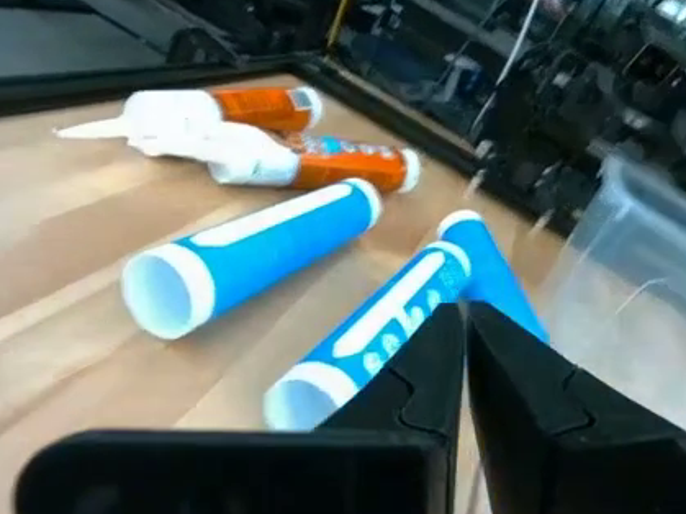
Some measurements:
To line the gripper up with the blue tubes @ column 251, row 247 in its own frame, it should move 4.0 inches to the left and 2.1 inches down.
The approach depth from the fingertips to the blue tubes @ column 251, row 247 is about 7.2 inches.
